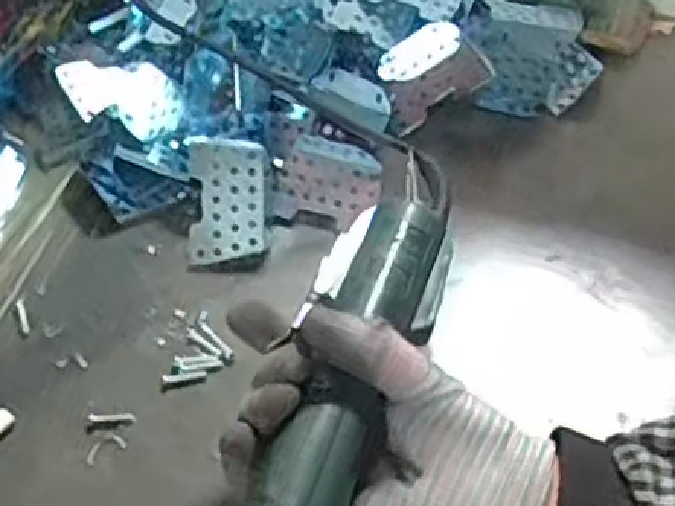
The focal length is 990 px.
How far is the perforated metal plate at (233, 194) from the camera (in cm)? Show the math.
Edges: (221, 136), (221, 268)
Actual size: about 7.5 cm
Size in the image = 268 - 136 = 132 px
Distance from the camera = focal length * actual size / size in the image = 990 * 7.5 / 132 = 56.2 cm
